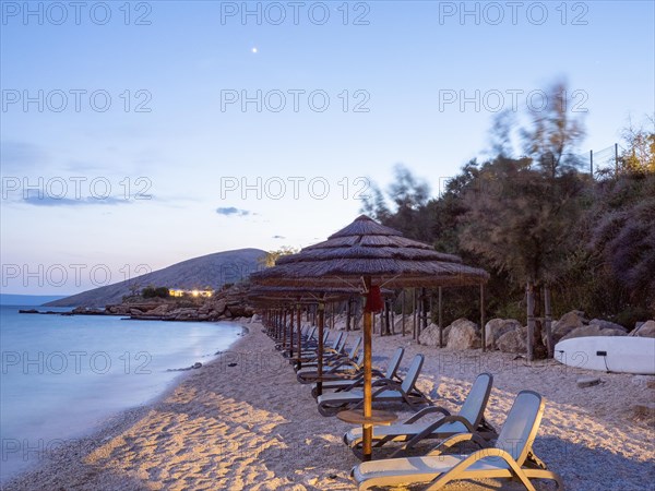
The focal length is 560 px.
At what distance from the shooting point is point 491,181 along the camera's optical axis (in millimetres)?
13781

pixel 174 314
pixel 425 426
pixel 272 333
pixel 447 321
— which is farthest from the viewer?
pixel 174 314

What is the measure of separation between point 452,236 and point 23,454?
16483mm

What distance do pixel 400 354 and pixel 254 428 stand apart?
9.71ft

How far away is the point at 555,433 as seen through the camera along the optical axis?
6.67m

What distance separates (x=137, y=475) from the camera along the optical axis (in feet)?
19.4

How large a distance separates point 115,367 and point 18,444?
1481 centimetres

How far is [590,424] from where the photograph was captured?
7.15m

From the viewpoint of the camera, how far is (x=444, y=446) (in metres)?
4.85

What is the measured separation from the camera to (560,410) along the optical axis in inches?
316

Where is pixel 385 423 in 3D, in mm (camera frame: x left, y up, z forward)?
(-535, -1635, 5137)

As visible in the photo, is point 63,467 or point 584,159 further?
point 584,159

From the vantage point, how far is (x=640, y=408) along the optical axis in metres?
7.49

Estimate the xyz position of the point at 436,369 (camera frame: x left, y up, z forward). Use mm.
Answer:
(-2403, -2742, 12406)

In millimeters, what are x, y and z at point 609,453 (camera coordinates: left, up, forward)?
(-2947, -2172, 5855)

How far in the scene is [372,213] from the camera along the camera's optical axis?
34812mm

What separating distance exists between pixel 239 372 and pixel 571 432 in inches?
352

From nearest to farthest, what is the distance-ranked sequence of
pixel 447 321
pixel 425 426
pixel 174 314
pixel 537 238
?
pixel 425 426
pixel 537 238
pixel 447 321
pixel 174 314

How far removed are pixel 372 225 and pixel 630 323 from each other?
1115cm

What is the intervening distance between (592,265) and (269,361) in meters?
10.0

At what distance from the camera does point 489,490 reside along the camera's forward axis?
448 centimetres

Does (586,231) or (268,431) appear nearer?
(268,431)

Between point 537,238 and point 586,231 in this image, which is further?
point 586,231
